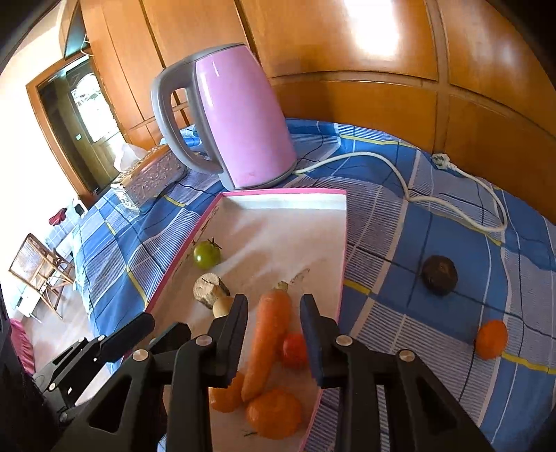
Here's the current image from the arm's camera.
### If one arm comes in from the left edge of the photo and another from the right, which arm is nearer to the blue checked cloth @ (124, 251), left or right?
left

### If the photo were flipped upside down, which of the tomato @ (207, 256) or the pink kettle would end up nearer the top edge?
the tomato

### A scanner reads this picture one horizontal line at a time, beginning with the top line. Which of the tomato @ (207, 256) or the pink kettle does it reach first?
the pink kettle

